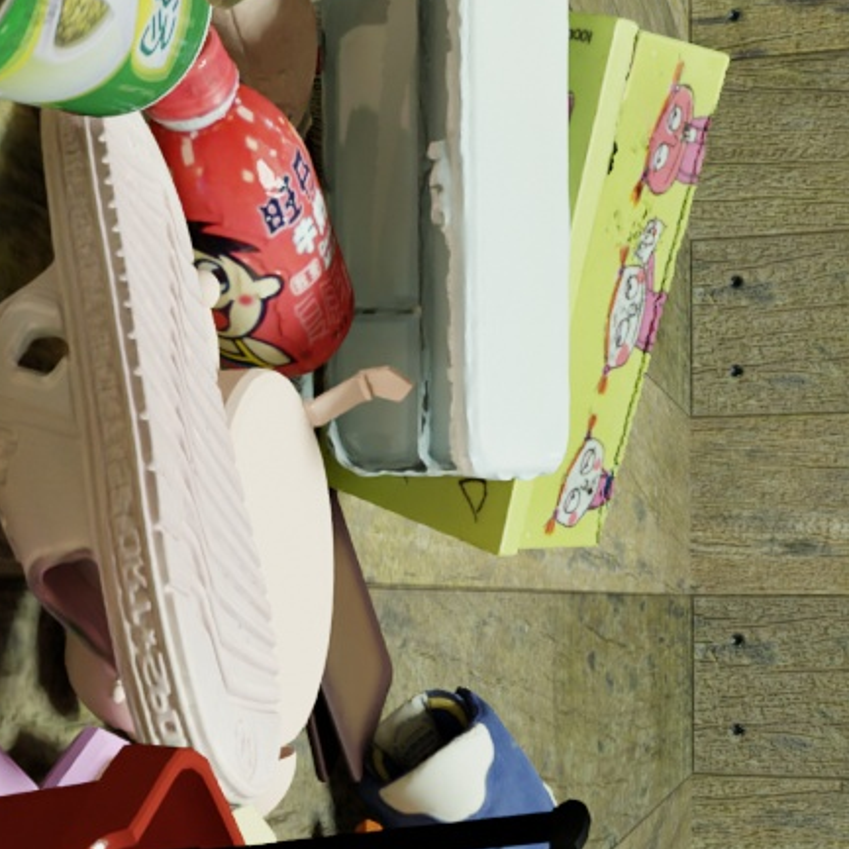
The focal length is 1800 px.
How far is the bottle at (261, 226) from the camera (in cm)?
63.0
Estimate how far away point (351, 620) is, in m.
0.82
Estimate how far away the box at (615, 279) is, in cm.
77.5
